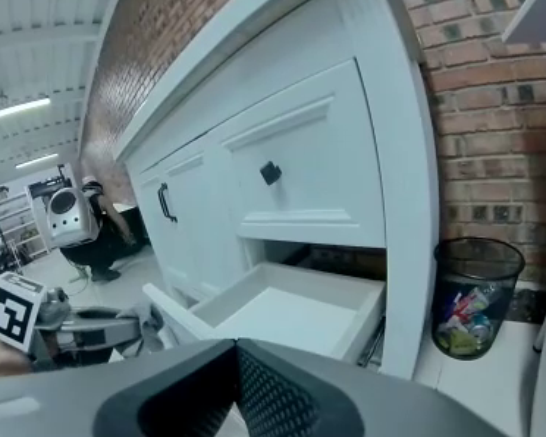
> Does the cabinet seen at [263, 182] fall at a range of less than 0.6 ft from the camera? Answer in JSON.
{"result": false}
> How far off is the point at [93, 311] from the open drawer seen at [278, 307]? Give it in feet. Answer in JSON.
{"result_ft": 1}
> Find the real distance, not the image one, between the point at [38, 167] and the cabinet seen at [263, 182]. Give it in feet. Answer in JSON.
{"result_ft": 21}
> How far is the point at [256, 166] away from the point at [109, 182]? Give it in feet. Answer in JSON.
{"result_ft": 12}
> Let me check the distance from the point at [112, 97] to the point at [47, 153]. Give it in feet. Answer in JSON.
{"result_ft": 13}
